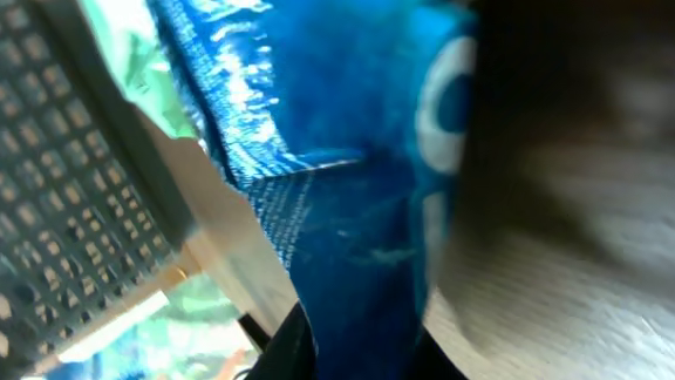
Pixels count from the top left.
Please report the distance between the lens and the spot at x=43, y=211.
about 0.396 m

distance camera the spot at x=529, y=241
about 0.081 m

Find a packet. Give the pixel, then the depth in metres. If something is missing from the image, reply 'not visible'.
x=342, y=190, 0.074 m

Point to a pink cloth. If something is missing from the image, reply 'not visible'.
not visible

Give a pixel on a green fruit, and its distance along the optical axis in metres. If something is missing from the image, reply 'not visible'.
not visible

